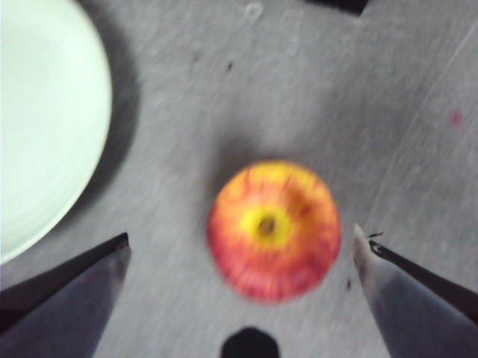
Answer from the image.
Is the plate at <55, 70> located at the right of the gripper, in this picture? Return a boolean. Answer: false
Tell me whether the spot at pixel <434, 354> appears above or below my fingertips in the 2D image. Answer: The spot at pixel <434, 354> appears below the fingertips in the 2D image.
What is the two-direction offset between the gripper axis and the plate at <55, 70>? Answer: Move the gripper 13.1 cm left and 5.7 cm up.
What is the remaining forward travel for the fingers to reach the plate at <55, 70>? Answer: Around 13.0 cm forward.
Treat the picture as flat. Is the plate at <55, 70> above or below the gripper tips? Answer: In the picture, the plate at <55, 70> is above the gripper tips.
